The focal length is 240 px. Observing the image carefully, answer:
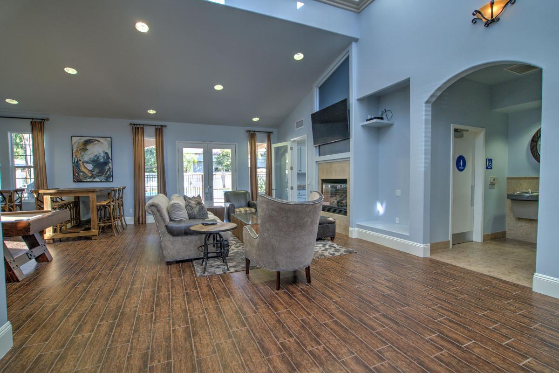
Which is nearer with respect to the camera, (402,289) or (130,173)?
(402,289)

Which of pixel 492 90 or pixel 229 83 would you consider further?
pixel 229 83

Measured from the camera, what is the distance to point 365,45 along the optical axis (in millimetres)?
4652

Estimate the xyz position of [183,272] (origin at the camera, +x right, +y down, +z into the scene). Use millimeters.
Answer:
(-1275, 1139, 3244)

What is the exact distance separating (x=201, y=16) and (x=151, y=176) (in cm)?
484

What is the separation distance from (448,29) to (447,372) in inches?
153

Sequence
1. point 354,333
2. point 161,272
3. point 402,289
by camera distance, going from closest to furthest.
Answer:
point 354,333
point 402,289
point 161,272

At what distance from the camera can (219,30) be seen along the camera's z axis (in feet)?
13.8

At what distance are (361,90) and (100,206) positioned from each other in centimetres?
661

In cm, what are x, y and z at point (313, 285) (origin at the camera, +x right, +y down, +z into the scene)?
(39, 113, 279)

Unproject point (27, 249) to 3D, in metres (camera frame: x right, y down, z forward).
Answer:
(-3.88, 0.97, 3.76)

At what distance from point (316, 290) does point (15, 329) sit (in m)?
2.62

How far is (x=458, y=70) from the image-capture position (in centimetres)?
318

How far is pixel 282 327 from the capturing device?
200 centimetres

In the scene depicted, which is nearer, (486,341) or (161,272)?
(486,341)

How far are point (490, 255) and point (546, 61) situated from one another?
272 centimetres

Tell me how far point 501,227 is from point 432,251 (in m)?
1.98

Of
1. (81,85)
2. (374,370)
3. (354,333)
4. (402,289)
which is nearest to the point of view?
(374,370)

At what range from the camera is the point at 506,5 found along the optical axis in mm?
2680

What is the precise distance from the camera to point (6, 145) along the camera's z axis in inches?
243

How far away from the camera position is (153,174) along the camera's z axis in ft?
23.8

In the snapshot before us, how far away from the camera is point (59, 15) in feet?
12.1

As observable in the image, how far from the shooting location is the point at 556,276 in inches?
94.3
